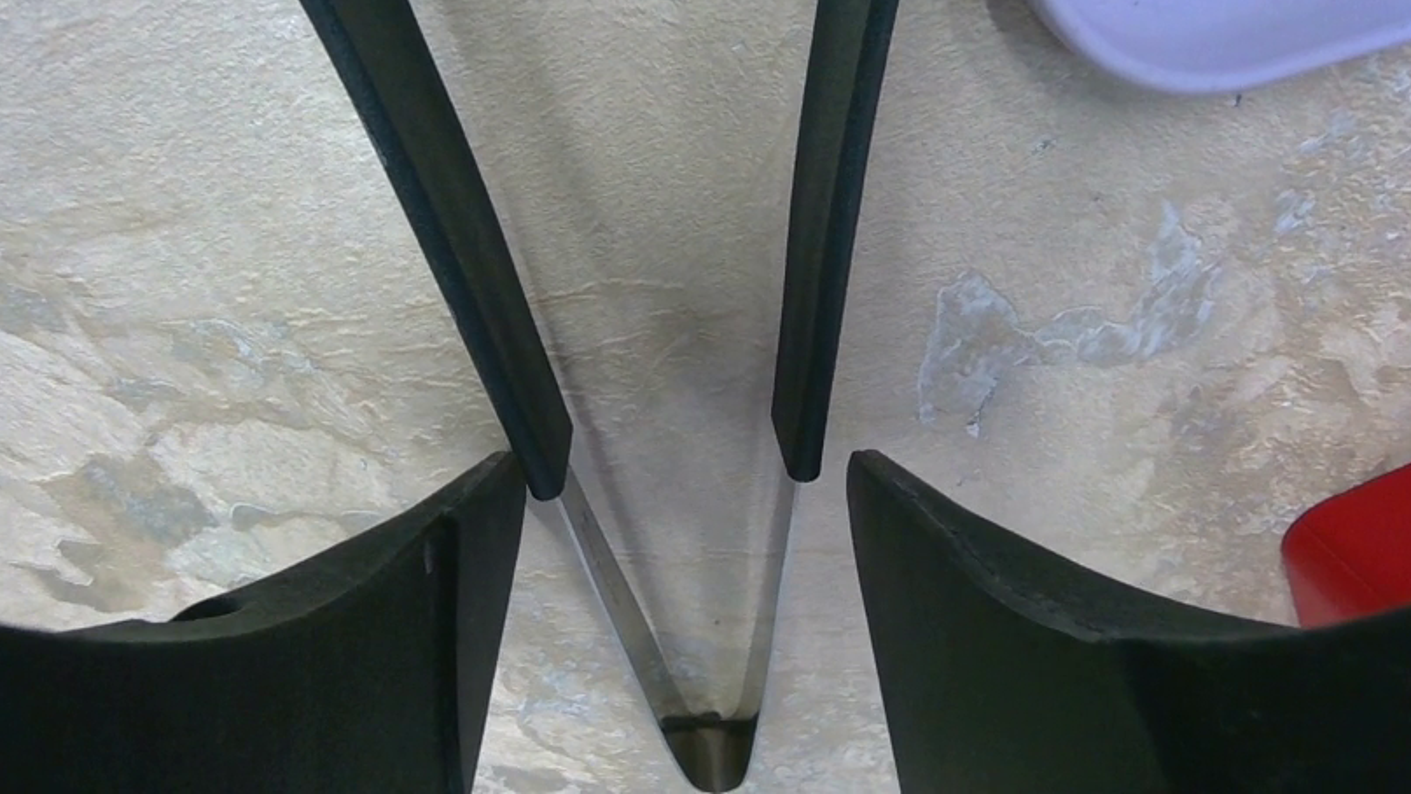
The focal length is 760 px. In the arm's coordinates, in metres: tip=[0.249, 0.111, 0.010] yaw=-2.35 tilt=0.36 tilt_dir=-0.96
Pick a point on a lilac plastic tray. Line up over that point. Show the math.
Lilac plastic tray: at (1195, 23)
Going straight down, the gripper lands at: (683, 452)
Offset right in the image ≈ 0.077 m
Offset up in the image ≈ 0.079 m
Image right, in the arm's axes = (cos(yaw), sin(yaw)) = (cos(-2.35), sin(-2.35)) = (-0.703, -0.711)
Image up, in the arm's axes = (-sin(yaw), cos(yaw)) = (0.711, -0.703)
Move = offset right × image right + offset up × image up = 0.077 × (-0.703, -0.711) + 0.079 × (0.711, -0.703) = (0.002, -0.110) m
Target = tip + move = (0.249, 0.111) + (0.002, -0.110) = (0.251, 0.001) m
Length of the move = √(0.002² + (-0.110)²) = 0.110 m
Already lined up (within 0.02 m)? 0.110 ≥ 0.02, so no
